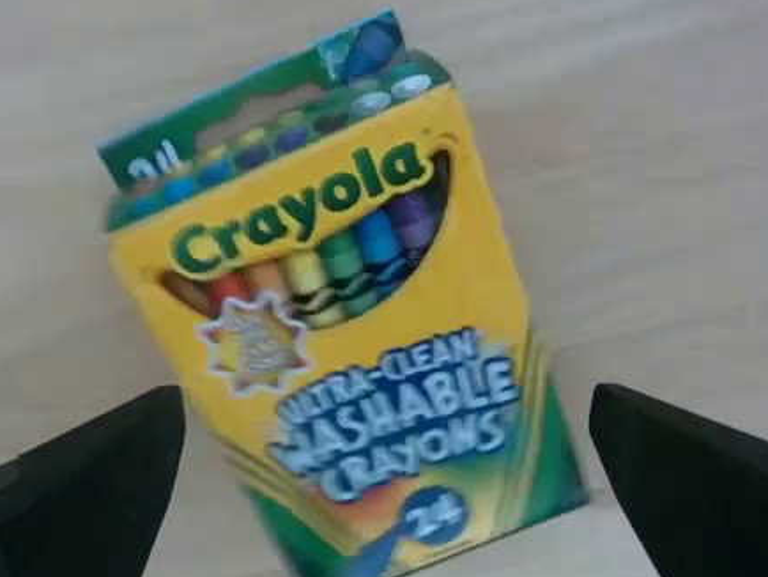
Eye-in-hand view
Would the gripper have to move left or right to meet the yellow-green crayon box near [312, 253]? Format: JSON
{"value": "left"}
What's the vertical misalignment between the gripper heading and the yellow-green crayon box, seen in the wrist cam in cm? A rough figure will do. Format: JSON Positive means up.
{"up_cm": 3}
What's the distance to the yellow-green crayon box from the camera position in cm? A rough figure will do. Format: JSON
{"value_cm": 11}
